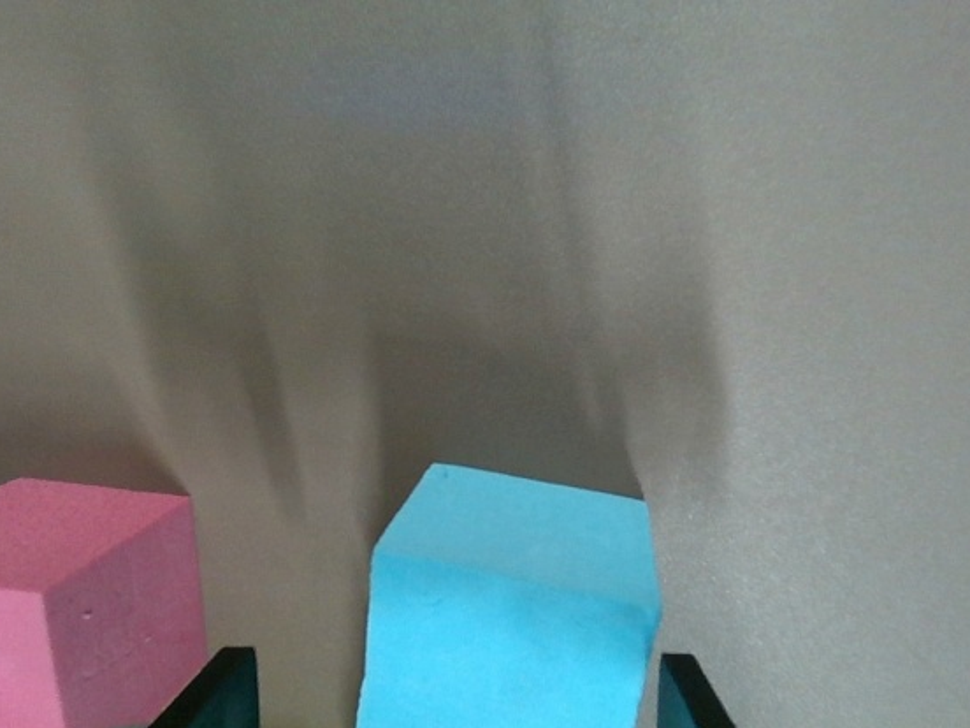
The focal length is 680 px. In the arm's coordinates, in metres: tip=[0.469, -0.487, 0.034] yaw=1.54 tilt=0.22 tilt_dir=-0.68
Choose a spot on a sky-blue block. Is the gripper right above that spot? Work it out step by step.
Sky-blue block: pixel (508, 658)
Where the gripper would land: (460, 687)
Error right in the picture ≈ 0.014 m
Error up in the picture ≈ 0.021 m
Picture right, in the arm's axes = (cos(yaw), sin(yaw)) = (cos(1.54), sin(1.54)) = (0.031, 1.000)
Picture up, in the arm's axes = (-sin(yaw), cos(yaw)) = (-1.000, 0.031)
Move = error right * picture right + error up * picture up = 0.014 * (0.031, 1.000) + 0.021 * (-1.000, 0.031) = (-0.021, 0.015) m
Goal = tip + move = (0.469, -0.487) + (-0.021, 0.015) = (0.448, -0.472) m
Length of the move = sqrt((-0.021)^2 + 0.015^2) = 0.026 m
Lined up (within 0.02 m)? 0.026 >= 0.02, so no
